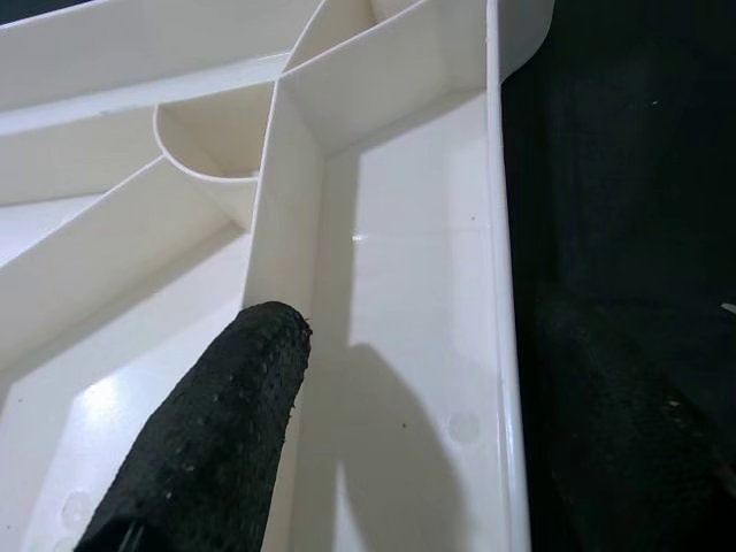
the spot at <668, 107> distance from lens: 0.127 m
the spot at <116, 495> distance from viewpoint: 0.055 m
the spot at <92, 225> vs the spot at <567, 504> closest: the spot at <567, 504>
